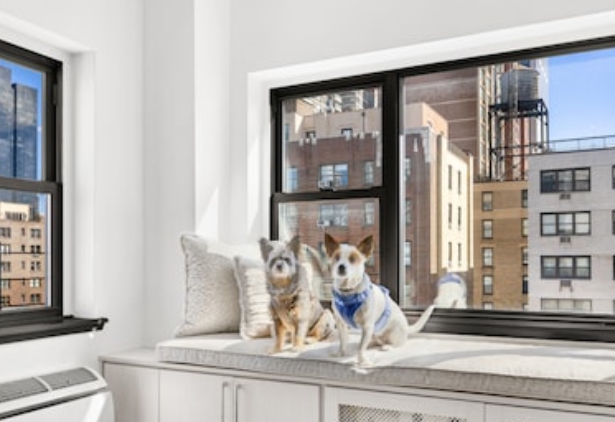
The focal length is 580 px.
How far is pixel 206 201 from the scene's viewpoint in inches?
120

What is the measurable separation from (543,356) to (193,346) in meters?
1.43

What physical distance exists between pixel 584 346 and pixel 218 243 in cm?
171

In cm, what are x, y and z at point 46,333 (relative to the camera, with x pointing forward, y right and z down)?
(263, -112, 54)

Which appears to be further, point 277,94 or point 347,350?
point 277,94

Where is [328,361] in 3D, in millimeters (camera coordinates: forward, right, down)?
(2166, 83, 572)

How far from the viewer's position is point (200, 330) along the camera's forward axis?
2.72 metres

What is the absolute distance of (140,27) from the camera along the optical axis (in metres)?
3.21

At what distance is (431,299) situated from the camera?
110 inches

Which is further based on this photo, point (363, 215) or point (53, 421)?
point (363, 215)

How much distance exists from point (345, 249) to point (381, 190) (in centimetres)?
88

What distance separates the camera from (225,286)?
276 centimetres

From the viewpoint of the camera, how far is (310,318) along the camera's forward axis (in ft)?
8.08

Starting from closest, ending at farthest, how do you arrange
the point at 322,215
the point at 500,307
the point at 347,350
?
the point at 347,350, the point at 500,307, the point at 322,215

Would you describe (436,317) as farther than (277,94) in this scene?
No

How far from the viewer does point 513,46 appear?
264 centimetres

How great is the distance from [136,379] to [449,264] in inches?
61.0

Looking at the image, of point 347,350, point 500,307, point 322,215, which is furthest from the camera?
point 322,215

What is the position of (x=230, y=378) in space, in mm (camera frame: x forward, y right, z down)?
(2406, -315, 694)

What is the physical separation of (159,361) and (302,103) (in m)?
1.56

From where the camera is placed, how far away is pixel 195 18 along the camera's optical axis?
9.98 ft

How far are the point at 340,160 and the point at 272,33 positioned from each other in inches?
29.1

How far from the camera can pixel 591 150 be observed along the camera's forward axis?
8.05 ft
